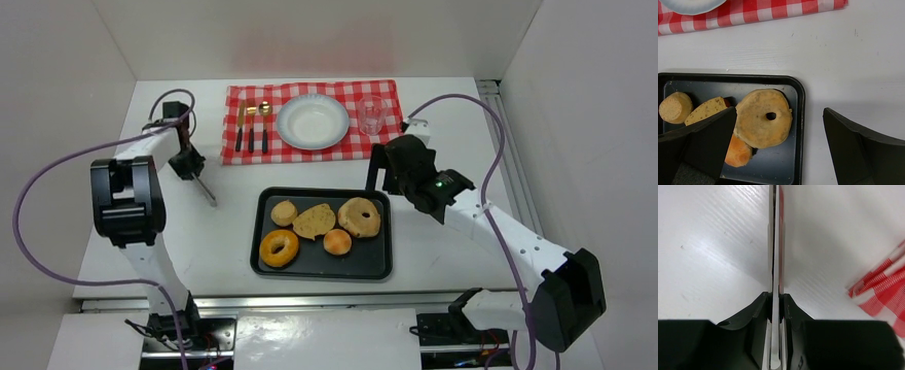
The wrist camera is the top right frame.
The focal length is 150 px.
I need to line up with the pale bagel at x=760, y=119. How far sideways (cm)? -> Estimate: 3.8 cm left.
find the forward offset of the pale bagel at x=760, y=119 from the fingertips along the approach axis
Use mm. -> Estimated 53 mm.
